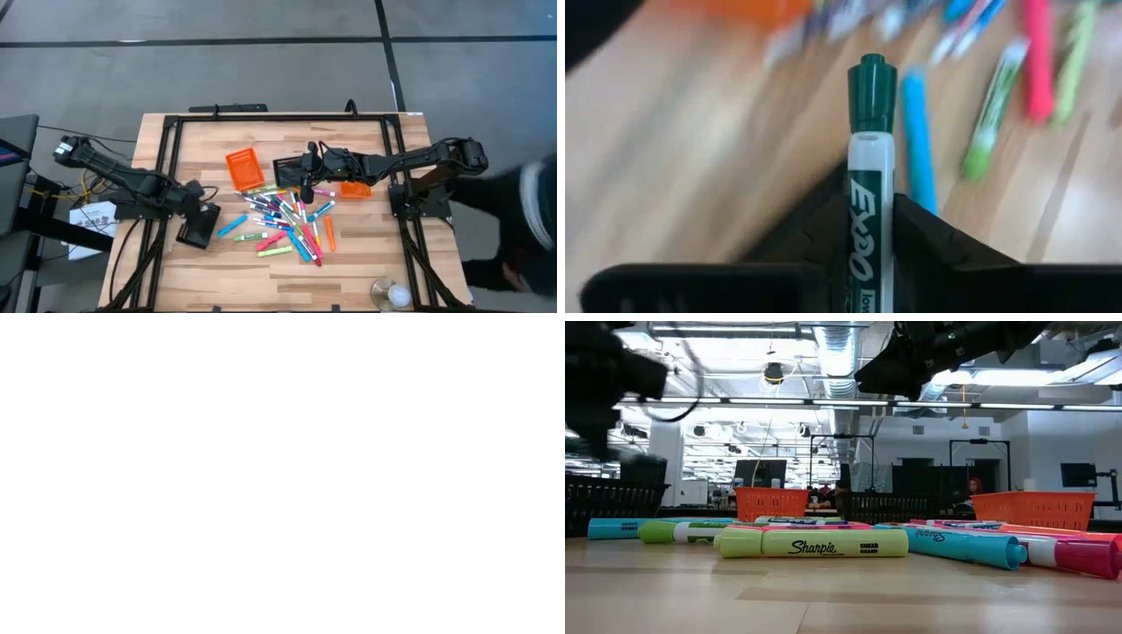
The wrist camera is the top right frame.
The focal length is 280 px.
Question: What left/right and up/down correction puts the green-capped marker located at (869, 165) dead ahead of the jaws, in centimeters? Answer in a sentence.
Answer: Jog 0.2 cm left and 2.2 cm up.

